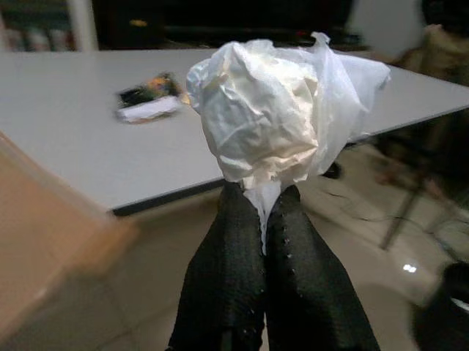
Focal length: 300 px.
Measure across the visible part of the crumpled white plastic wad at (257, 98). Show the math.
Physical size ≈ 4.9 cm
Edges: (210, 58), (332, 162)
Size in the image = √((332 − 210)² + (162 − 58)²) = 160 px
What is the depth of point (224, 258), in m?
0.060
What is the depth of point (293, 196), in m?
0.087
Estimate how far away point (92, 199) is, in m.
0.271
